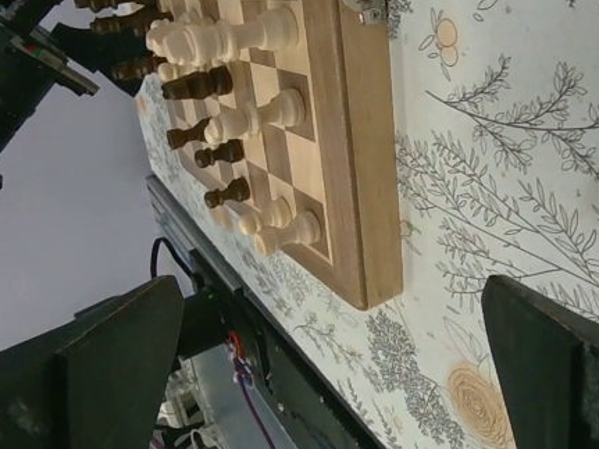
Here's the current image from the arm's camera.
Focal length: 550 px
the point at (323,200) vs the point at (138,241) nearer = point at (323,200)
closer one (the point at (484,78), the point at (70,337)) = point at (70,337)
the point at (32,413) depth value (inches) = 3
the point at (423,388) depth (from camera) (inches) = 11
